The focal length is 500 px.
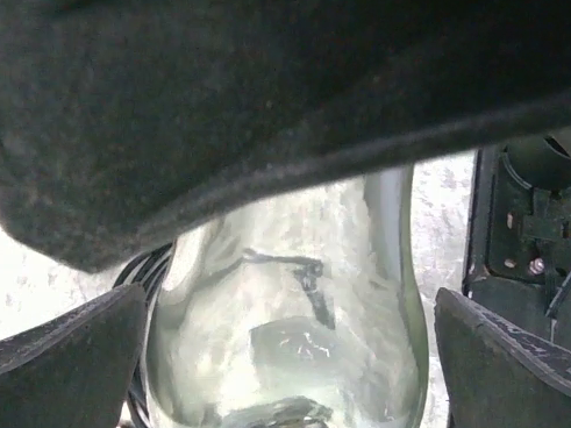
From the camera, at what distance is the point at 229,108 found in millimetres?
41

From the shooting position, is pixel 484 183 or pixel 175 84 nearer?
pixel 175 84

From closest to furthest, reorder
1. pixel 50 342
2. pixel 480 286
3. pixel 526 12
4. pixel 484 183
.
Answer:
1. pixel 526 12
2. pixel 50 342
3. pixel 480 286
4. pixel 484 183

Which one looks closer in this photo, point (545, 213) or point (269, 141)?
point (269, 141)

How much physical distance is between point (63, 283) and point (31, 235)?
0.357 m

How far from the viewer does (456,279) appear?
0.367 metres

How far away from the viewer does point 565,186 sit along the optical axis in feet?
1.214

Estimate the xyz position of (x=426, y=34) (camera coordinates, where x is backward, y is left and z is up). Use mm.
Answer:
(-37, -10, 13)

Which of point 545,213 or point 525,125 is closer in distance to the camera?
point 525,125

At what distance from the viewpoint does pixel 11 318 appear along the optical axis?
1.213 feet

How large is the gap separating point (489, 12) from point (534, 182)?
381mm

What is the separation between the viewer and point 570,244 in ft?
1.194

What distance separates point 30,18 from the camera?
0.117 ft

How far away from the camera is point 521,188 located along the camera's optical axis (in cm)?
38.1

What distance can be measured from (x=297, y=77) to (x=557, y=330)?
14.80 inches

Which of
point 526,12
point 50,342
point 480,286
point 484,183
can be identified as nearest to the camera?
point 526,12

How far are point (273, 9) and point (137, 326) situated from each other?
0.403ft

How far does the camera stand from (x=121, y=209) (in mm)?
50

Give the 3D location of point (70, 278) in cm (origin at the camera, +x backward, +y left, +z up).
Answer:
(-37.8, 16.0, -4.8)

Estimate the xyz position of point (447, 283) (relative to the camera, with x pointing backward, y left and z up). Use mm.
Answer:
(-366, -121, -52)

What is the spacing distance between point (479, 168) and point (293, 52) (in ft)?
1.285

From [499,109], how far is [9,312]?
0.408 meters

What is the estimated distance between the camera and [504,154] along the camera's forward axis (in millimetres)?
386
